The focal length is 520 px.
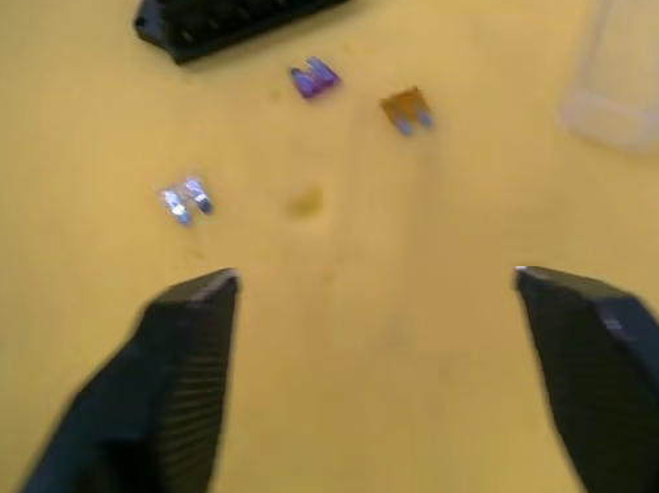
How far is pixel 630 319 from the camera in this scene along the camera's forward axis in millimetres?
72

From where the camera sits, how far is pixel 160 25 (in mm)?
235

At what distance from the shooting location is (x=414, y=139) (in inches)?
9.12

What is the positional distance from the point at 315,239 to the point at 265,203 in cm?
2.7

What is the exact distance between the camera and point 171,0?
22.5 cm

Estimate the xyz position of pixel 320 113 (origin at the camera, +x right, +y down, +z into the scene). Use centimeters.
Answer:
(-0.4, -6.2, 23.9)

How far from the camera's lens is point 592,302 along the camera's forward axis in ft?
0.248

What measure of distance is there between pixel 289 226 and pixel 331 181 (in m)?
0.028

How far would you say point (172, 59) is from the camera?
24.8 centimetres

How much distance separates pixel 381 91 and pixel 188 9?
95mm

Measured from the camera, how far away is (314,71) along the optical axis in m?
0.245

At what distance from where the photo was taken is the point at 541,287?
0.094 m

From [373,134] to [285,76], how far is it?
0.175 feet

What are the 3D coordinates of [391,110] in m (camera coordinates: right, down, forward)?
(0.029, -0.063, 0.236)

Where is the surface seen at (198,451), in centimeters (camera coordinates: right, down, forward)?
(-1.9, 2.9, 7.4)

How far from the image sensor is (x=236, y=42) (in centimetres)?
25.1
